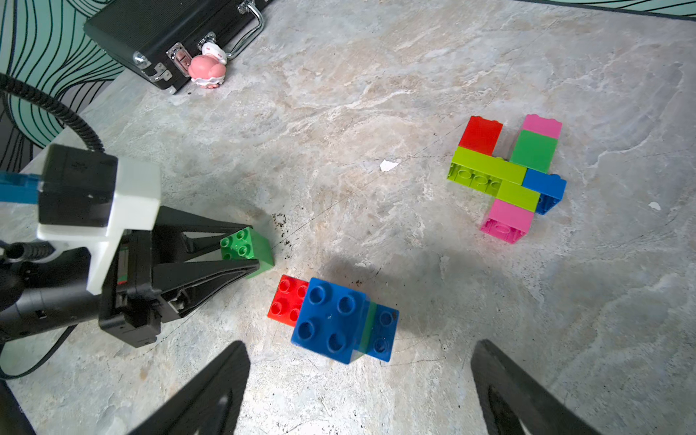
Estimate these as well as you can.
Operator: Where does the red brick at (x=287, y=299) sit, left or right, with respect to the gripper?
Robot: From what I can see, left.
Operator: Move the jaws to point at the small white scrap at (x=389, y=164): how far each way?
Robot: The offset is 4.0 centimetres right and 0.7 centimetres up.
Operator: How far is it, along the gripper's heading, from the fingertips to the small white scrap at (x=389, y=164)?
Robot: 22.6 centimetres in the pointing direction.
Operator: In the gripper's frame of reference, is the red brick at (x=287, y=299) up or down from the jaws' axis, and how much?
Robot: The up/down offset of the red brick at (x=287, y=299) from the tool axis, in the gripper frame, is 5.2 centimetres down.
